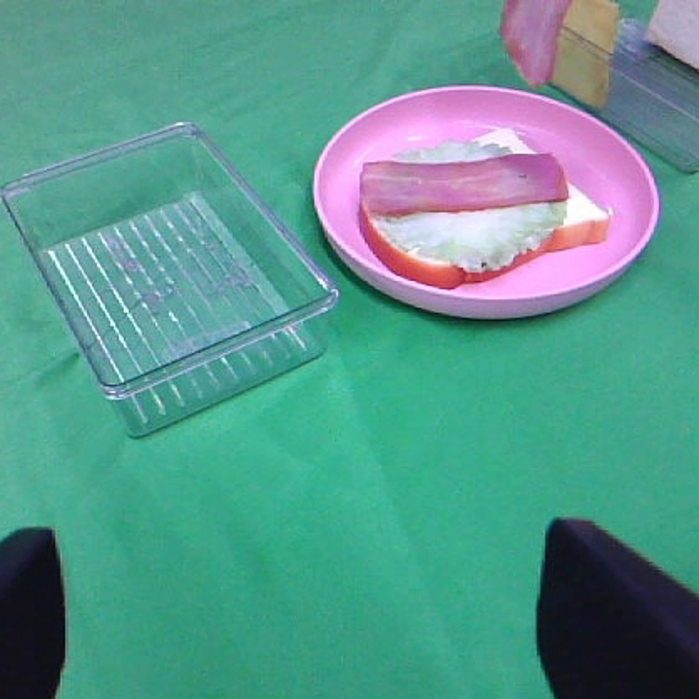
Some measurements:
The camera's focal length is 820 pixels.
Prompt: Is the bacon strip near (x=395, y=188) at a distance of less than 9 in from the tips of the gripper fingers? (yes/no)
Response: no

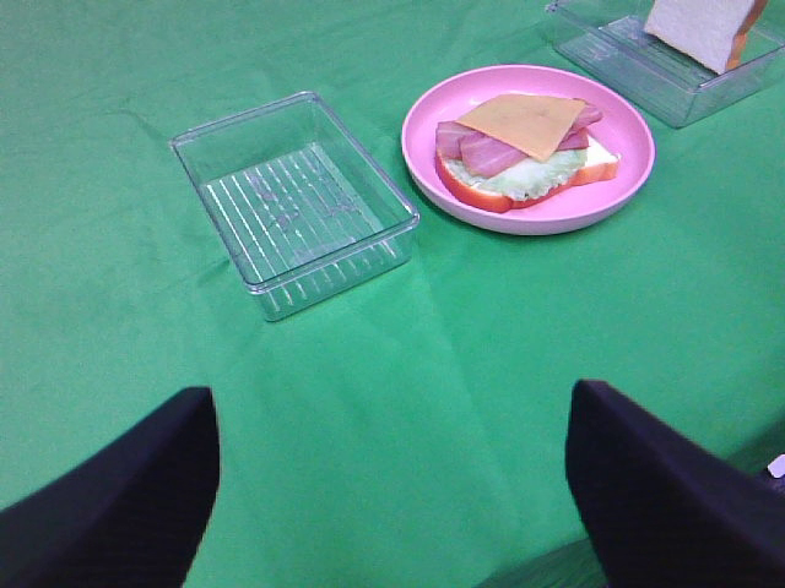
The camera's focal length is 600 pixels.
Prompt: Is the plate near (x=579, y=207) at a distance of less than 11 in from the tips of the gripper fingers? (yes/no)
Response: no

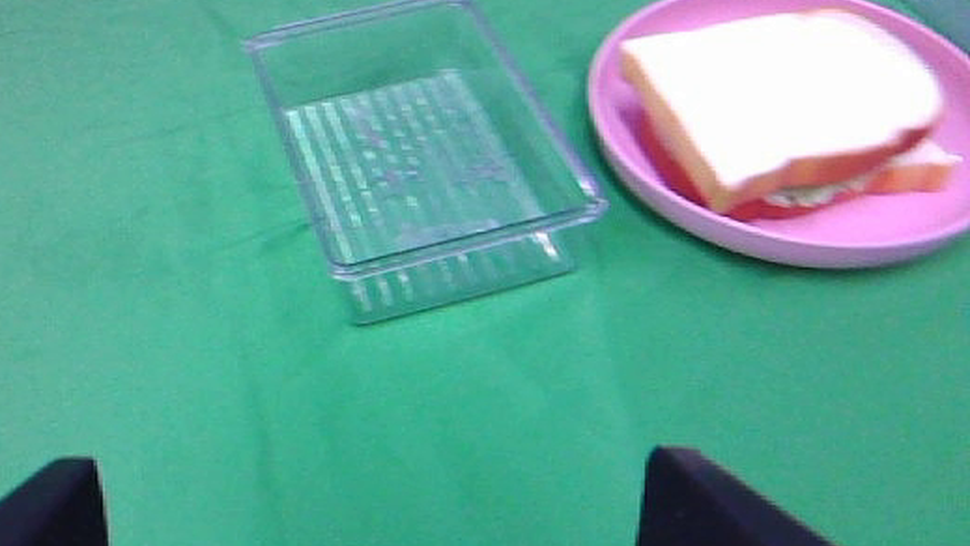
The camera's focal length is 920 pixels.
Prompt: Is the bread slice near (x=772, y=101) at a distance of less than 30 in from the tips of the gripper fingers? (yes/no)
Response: yes

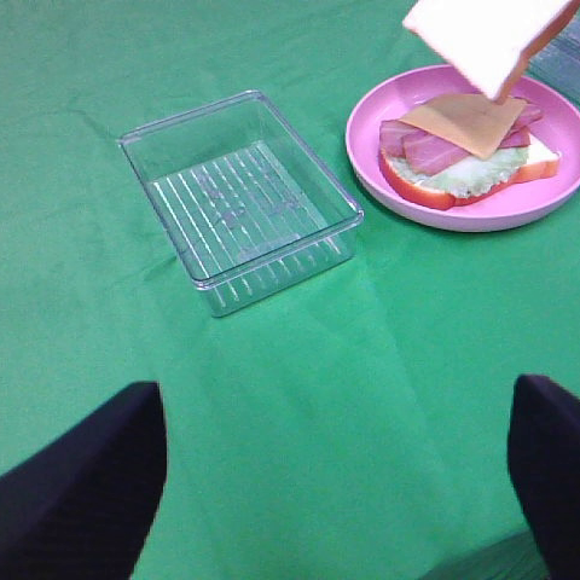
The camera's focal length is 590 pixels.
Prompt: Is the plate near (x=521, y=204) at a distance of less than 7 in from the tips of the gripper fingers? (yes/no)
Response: no

